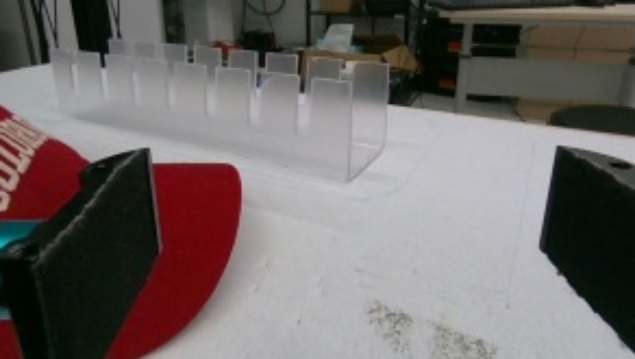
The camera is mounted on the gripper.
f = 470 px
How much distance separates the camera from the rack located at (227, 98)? 32.7 centimetres
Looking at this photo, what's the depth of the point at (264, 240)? 24.7 centimetres
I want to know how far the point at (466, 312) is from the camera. 20.0 centimetres
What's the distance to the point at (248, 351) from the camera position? 17.9 centimetres
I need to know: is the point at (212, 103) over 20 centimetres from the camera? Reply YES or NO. YES
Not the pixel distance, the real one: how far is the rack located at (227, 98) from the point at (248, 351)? 19.4 centimetres
